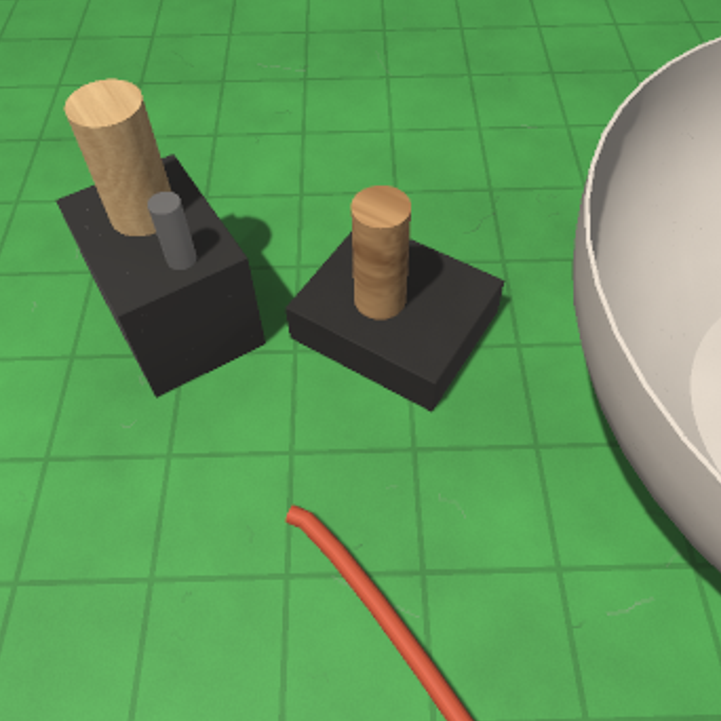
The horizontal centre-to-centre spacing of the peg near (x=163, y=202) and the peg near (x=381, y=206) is 69 mm.
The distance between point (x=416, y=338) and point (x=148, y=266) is 99 mm.
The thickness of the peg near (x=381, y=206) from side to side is 20 mm.
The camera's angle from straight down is 33 degrees.
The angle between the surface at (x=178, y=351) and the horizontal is 90 degrees.
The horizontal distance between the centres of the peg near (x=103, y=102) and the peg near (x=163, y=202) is 28 mm.
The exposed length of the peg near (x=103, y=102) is 48 mm.
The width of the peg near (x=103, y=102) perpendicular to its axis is 24 mm.
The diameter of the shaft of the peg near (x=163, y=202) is 10 mm.
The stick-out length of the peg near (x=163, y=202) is 27 mm.
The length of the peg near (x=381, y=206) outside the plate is 49 mm.
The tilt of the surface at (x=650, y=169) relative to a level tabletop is 63 degrees.
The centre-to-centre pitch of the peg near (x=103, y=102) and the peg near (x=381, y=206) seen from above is 88 mm.
